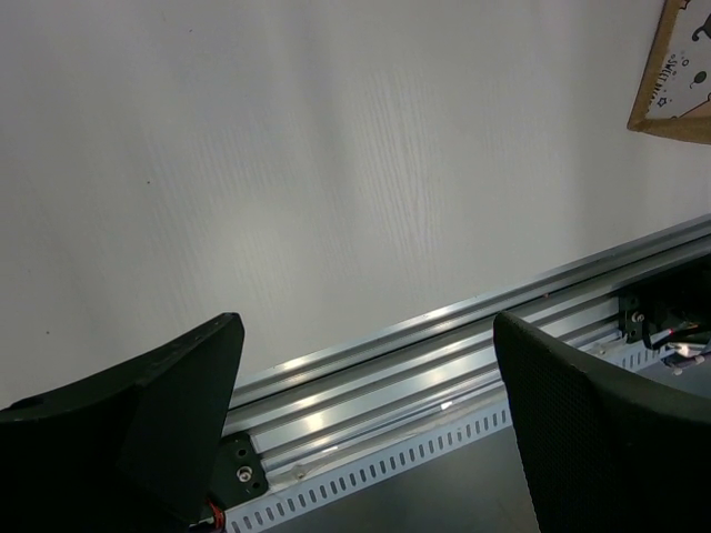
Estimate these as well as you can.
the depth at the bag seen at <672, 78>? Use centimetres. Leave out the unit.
38.2
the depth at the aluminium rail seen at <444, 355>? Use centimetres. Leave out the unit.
42.8
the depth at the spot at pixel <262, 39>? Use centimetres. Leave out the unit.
29.7
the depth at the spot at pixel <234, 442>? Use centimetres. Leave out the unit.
38.2
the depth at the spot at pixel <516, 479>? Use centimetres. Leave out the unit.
51.4
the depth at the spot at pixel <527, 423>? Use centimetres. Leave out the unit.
11.8
